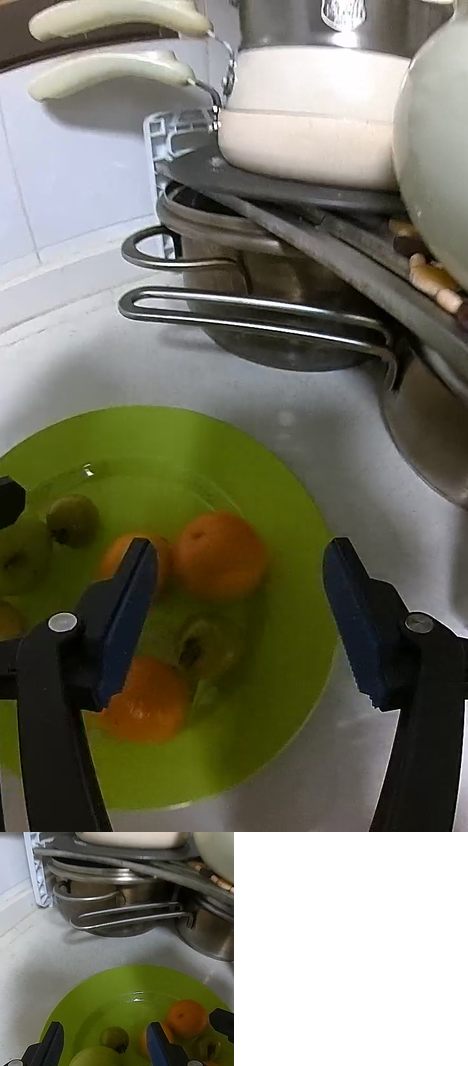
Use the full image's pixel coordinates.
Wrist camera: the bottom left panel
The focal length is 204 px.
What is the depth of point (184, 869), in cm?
19.7
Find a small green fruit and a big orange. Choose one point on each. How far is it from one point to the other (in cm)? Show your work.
Small green fruit: pixel (114, 1037), depth ≈ 18.0 cm
Big orange: pixel (187, 1016), depth ≈ 18.5 cm
Gap across the image ≈ 7.4 cm
Depth gap = 18.5 - 18.0 = 0.5 cm
Total distance = √(gap across the image² + depth gap²) = √(7.4² + 0.5²) = 7.4 cm
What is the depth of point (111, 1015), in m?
0.22
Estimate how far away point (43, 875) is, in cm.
29.7
